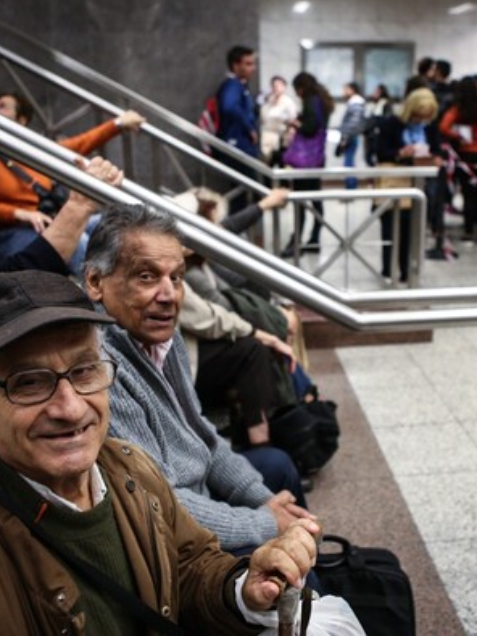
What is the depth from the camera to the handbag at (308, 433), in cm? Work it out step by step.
Opposite edges: (277, 409), (327, 464)
True size parallel to the image plane ≈ 30.2 cm
Size in pixels = sqrt((327 - 277)^2 + (464 - 409)^2) = 74 px
Focal length ≈ 680 px
Distance from the camera = focal length * true size / size in pixels = 680 * 30.2 / 74 = 277.5 cm
